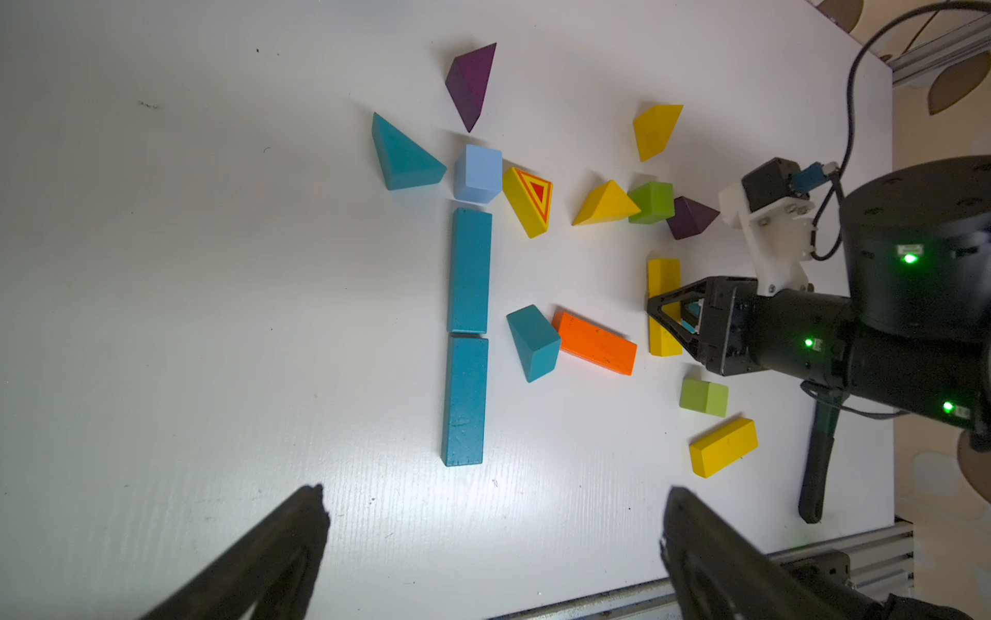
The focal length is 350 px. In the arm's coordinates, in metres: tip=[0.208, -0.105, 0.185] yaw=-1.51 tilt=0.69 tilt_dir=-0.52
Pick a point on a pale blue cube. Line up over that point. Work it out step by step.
Pale blue cube: pixel (480, 162)
Going straight down, the gripper lands at: (397, 403)
Error right in the image ≈ 0.051 m
Error up in the image ≈ 0.165 m
Image right, in the arm's axes = (cos(yaw), sin(yaw)) = (cos(-1.51), sin(-1.51)) = (0.061, -0.998)
Image up, in the arm's axes = (-sin(yaw), cos(yaw)) = (0.998, 0.061)
Move = error right × image right + error up × image up = 0.051 × (0.061, -0.998) + 0.165 × (0.998, 0.061) = (0.168, -0.041) m
Target = tip + move = (0.208, -0.105) + (0.168, -0.041) = (0.376, -0.146) m
Length of the move = √(0.168² + (-0.041)²) = 0.173 m
Lined up before moving (within 0.02 m)? 0.173 ≥ 0.02, so no
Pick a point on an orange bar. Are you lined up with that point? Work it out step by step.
Orange bar: pixel (586, 341)
Going straight down, the gripper lands at: (397, 403)
Error right in the image ≈ 0.161 m
Error up in the image ≈ 0.041 m
Image right, in the arm's axes = (cos(yaw), sin(yaw)) = (cos(-1.51), sin(-1.51)) = (0.061, -0.998)
Image up, in the arm's axes = (-sin(yaw), cos(yaw)) = (0.998, 0.061)
Move = error right × image right + error up × image up = 0.161 × (0.061, -0.998) + 0.041 × (0.998, 0.061) = (0.051, -0.158) m
Target = tip + move = (0.208, -0.105) + (0.051, -0.158) = (0.259, -0.263) m
Length of the move = √(0.051² + (-0.158)²) = 0.166 m
Lined up (within 0.02 m)? 0.166 ≥ 0.02, so no
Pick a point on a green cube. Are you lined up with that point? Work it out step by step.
Green cube: pixel (703, 397)
Going straight down, the gripper lands at: (397, 403)
Error right in the image ≈ 0.292 m
Error up in the image ≈ -0.011 m
Image right, in the arm's axes = (cos(yaw), sin(yaw)) = (cos(-1.51), sin(-1.51)) = (0.061, -0.998)
Image up, in the arm's axes = (-sin(yaw), cos(yaw)) = (0.998, 0.061)
Move = error right × image right + error up × image up = 0.292 × (0.061, -0.998) + (-0.011) × (0.998, 0.061) = (0.007, -0.292) m
Target = tip + move = (0.208, -0.105) + (0.007, -0.292) = (0.215, -0.397) m
Length of the move = √(0.007² + (-0.292)²) = 0.292 m
Lined up (within 0.02 m)? 0.292 ≥ 0.02, so no
